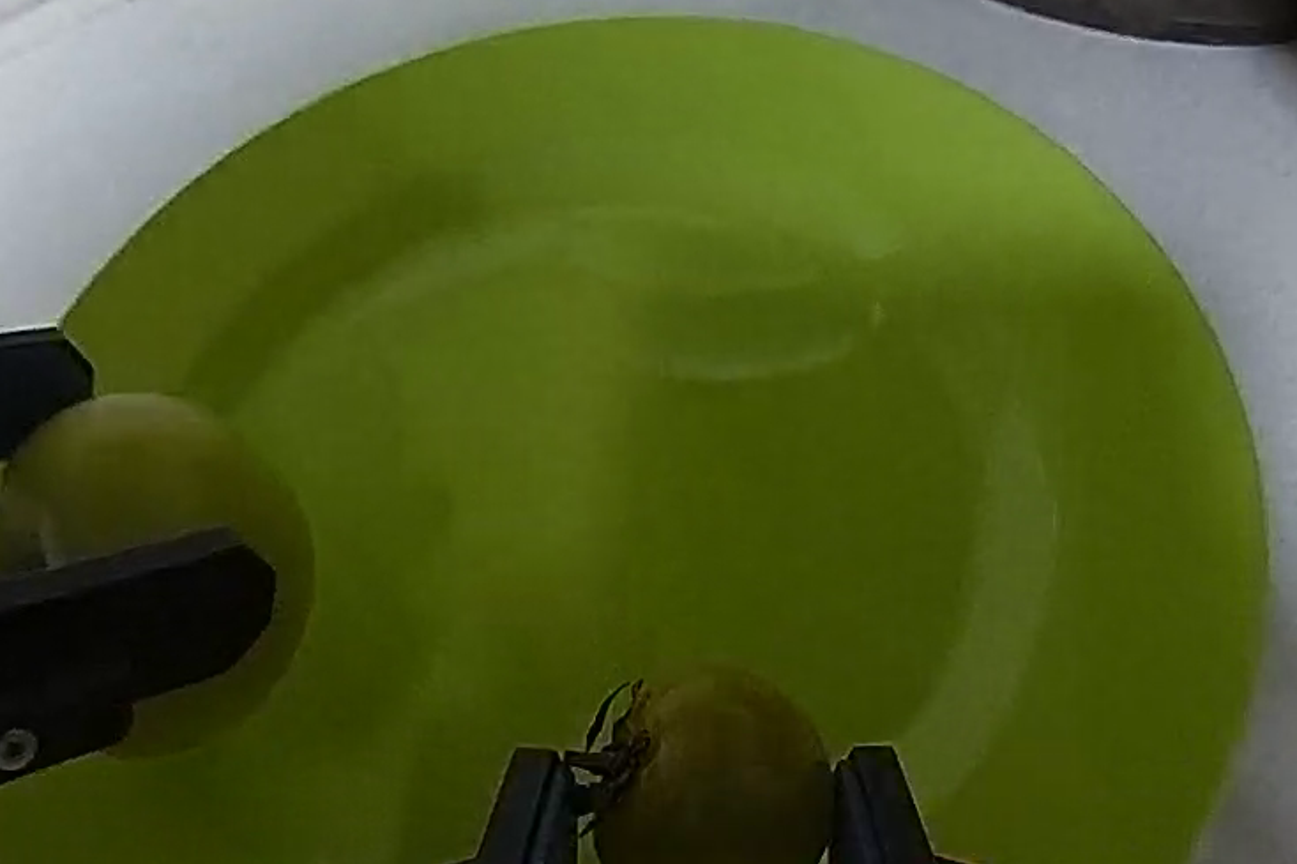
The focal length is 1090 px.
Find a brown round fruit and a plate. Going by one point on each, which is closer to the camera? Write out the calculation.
Brown round fruit: at (709, 773), depth ≈ 11.1 cm
Plate: at (621, 343), depth ≈ 19.5 cm
Compare the depths: 11.1 < 19.5
Closer: brown round fruit
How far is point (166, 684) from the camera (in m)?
0.111
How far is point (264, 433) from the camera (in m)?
0.191
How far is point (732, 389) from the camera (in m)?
0.188
